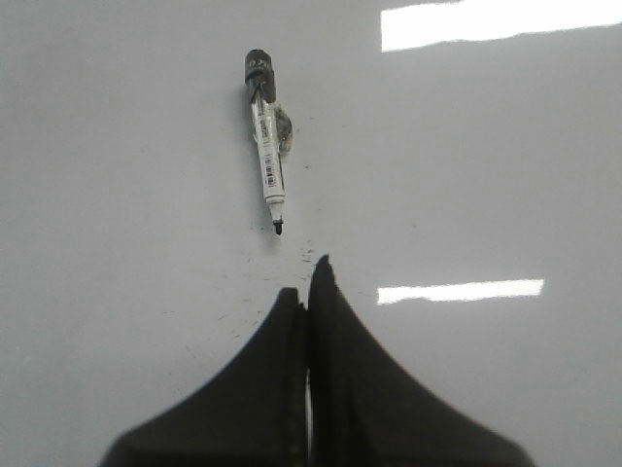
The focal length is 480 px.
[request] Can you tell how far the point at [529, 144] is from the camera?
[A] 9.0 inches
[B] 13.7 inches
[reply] B
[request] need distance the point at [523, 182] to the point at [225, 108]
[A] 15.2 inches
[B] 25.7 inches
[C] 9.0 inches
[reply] C
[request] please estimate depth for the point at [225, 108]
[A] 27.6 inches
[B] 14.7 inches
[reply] B
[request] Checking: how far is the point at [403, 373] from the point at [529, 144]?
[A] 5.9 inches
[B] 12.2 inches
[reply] B
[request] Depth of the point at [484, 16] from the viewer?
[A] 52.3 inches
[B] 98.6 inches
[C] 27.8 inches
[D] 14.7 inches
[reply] D
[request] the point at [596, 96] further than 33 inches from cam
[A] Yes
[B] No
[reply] B
